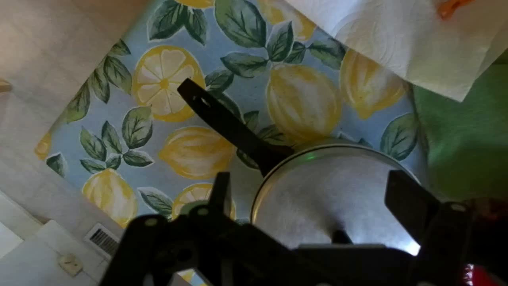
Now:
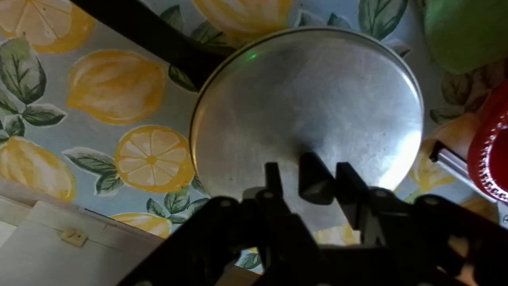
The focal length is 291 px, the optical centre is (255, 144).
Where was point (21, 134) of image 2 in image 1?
[115, 168]
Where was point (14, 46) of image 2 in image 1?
[141, 111]
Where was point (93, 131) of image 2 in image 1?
[167, 178]
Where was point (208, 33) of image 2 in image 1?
[272, 132]
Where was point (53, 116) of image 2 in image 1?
[143, 161]
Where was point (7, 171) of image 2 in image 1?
[91, 192]
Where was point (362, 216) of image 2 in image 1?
on the gripper
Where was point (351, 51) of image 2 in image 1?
[370, 172]
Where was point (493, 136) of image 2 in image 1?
hidden
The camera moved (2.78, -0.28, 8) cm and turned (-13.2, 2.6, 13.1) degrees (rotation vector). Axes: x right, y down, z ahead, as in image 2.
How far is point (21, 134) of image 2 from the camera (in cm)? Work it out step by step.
Match in image 1: (115, 168)
Lens distortion: small
With the camera's turn undone = (115, 168) rotated by (13.2, -2.6, -13.1) degrees = (101, 134)
Parallax in x = 101 - 21 = 80 px
Pixels from centre = 101 - 255 = -154 px
Depth = (focal length × move right - pixels from centre × move ahead) / parallax = (291 × 2.78 - (-154) × 8) / 80 = (808.98 - (-1232)) / 80 = 2040.98 / 80 = 25.5 cm
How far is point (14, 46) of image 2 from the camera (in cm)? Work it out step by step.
Match in image 1: (141, 111)
Lens distortion: small
With the camera's turn undone = (141, 111) rotated by (13.2, -2.6, -13.1) degrees = (107, 70)
Parallax in x = 107 - 14 = 93 px
Pixels from centre = 107 - 255 = -148 px
Depth = (focal length × move right - pixels from centre × move ahead) / parallax = (291 × 2.78 - (-148) × 8) / 93 = (808.98 - (-1184)) / 93 = 1992.98 / 93 = 21.4 cm
